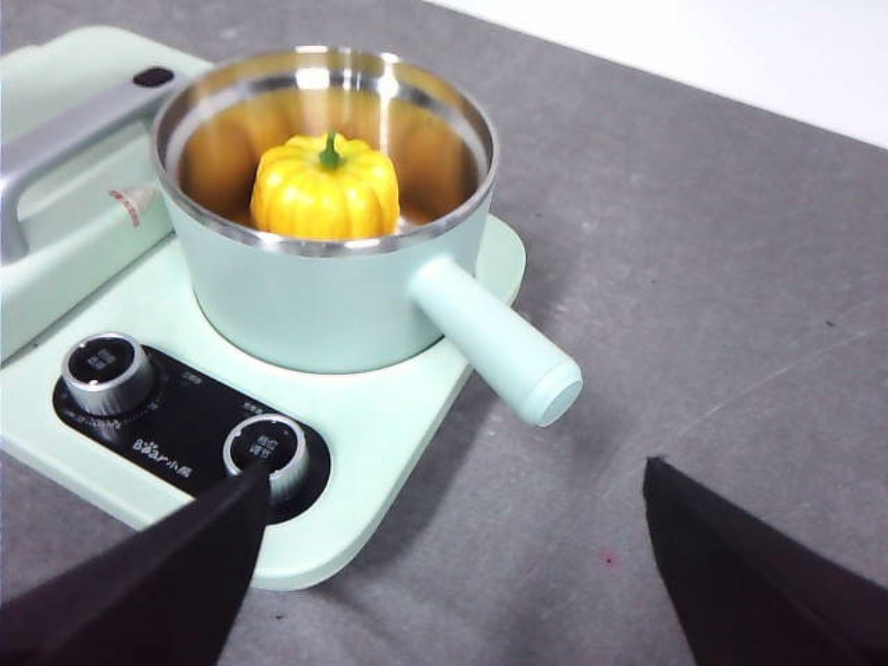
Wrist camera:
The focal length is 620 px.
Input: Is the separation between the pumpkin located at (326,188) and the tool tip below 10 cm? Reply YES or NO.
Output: NO
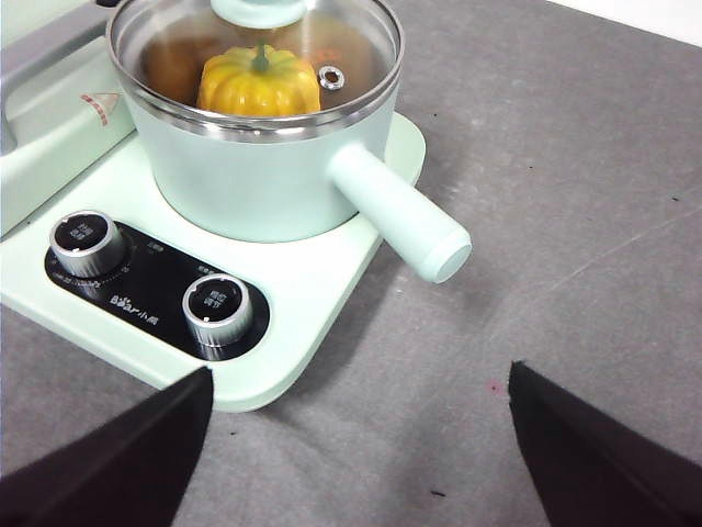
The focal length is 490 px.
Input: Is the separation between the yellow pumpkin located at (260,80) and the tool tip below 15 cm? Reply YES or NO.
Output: NO
